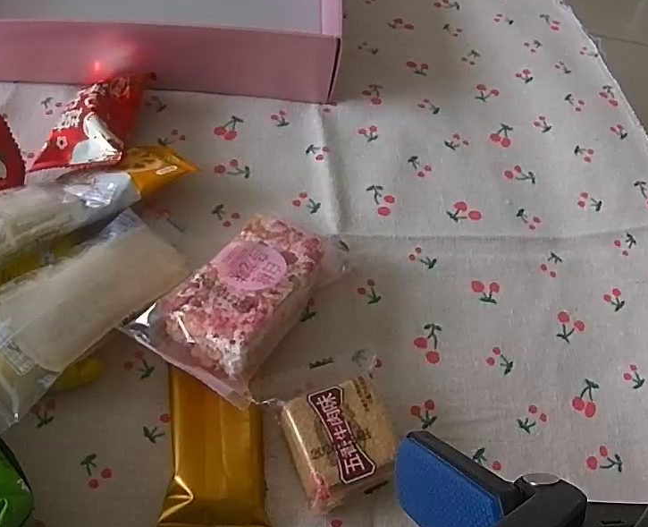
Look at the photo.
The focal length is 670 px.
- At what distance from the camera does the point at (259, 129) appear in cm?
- 34.1 cm
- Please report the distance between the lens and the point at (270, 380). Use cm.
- 26.0 cm
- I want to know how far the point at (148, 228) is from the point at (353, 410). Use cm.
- 11.4 cm
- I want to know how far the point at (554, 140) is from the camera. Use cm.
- 35.7 cm
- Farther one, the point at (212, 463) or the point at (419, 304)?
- the point at (419, 304)
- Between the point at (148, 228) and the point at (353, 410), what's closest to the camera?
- the point at (353, 410)
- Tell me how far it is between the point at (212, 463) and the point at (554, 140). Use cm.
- 25.5 cm
